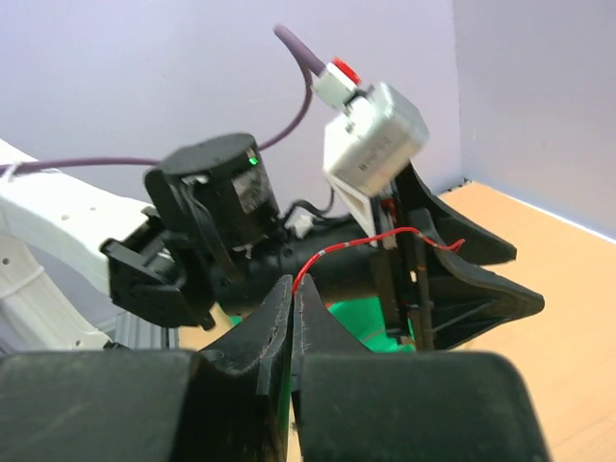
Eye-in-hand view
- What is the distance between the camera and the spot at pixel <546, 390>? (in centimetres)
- 43.2 cm
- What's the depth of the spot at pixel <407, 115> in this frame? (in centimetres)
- 17.6 cm
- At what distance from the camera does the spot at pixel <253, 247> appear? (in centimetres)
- 24.1 cm
